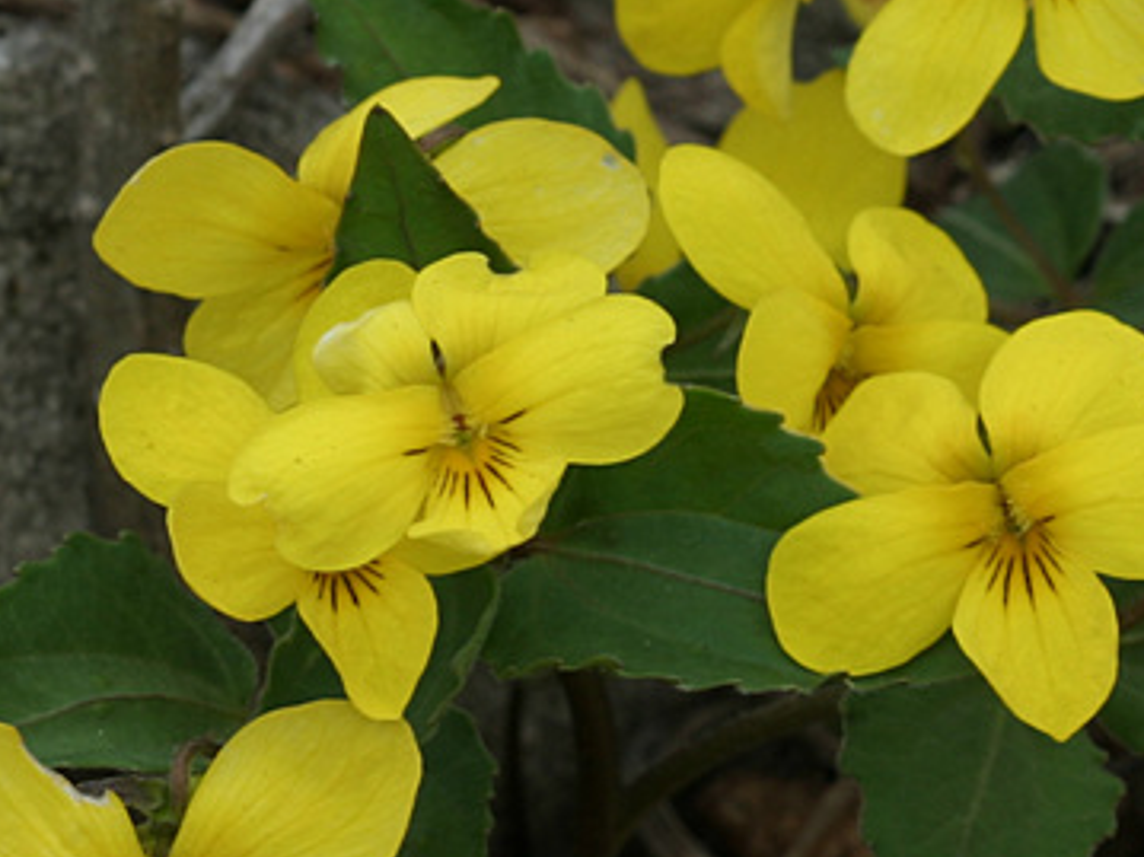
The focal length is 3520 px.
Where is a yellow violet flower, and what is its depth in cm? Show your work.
Pixel: (297, 215)
Endpoints: (106, 266), (629, 164)
Span in the image = sqrt((629 - 106)^2 + (266 - 164)^2) = 533 px
Actual span ≈ 2.4 cm
Distance = focal length * actual span / span in the image = 3520 * 2.4 / 533 = 15.8 cm
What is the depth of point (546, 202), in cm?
15.7
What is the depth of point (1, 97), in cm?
20.4
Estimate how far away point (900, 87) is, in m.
0.166
